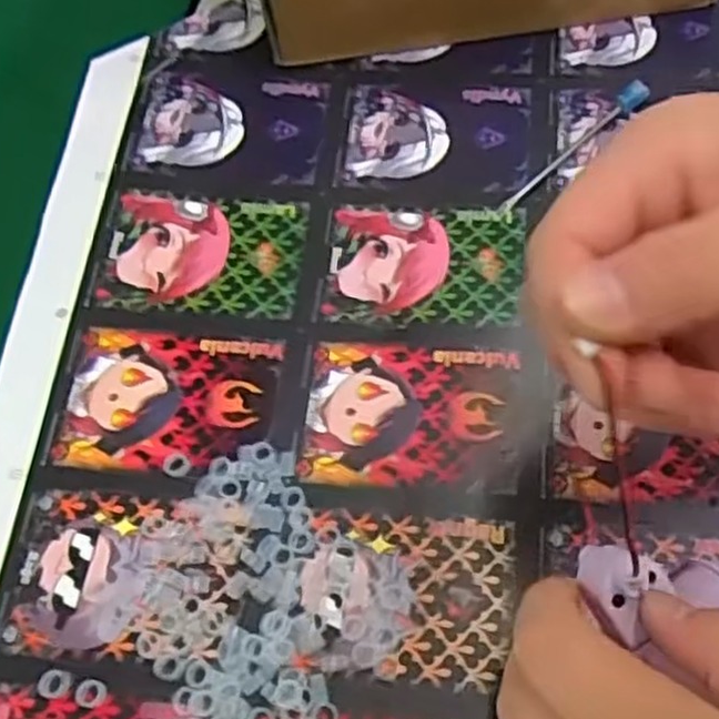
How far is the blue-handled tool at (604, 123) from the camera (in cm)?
36.5
